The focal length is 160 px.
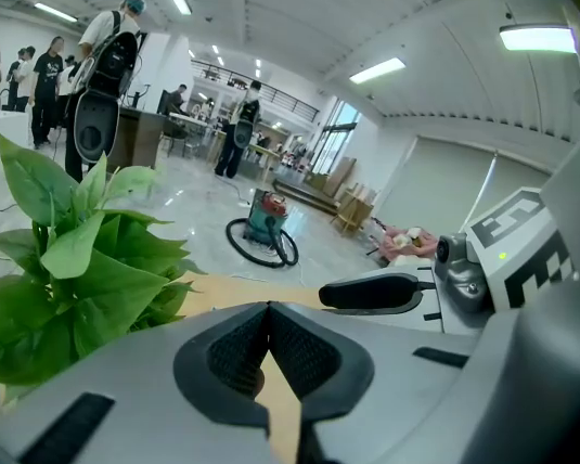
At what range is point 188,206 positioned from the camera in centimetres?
141.8

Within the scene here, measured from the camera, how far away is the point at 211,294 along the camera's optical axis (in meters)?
0.367

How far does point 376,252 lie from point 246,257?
2.566 m

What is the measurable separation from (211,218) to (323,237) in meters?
1.580

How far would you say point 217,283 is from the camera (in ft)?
1.320

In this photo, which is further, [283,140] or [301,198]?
[283,140]

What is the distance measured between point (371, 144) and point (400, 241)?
288.1 cm

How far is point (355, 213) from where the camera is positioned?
2946 millimetres

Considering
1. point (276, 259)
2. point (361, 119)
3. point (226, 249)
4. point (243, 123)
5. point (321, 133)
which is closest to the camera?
point (226, 249)

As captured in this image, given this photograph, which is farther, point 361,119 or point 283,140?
point 283,140

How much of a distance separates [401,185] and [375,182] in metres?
0.594

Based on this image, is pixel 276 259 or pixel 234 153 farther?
pixel 234 153

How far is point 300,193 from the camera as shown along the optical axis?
3.773 m

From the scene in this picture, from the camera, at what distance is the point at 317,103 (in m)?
5.397

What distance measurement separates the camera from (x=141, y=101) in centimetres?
210.1

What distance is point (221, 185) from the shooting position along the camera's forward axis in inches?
89.94

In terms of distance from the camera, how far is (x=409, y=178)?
9.532 feet

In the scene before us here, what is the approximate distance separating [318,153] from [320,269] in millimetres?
5843

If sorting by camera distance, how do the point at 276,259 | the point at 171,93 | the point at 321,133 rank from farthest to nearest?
the point at 321,133 → the point at 171,93 → the point at 276,259

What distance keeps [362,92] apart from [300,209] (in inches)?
118.91

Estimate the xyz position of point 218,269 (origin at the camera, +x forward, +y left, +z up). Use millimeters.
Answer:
(1018, 473, -258)

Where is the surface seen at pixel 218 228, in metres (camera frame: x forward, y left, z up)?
(1.385, 0.645, 0.029)

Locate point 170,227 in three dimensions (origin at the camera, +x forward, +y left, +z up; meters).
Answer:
(1.078, 0.928, 0.027)
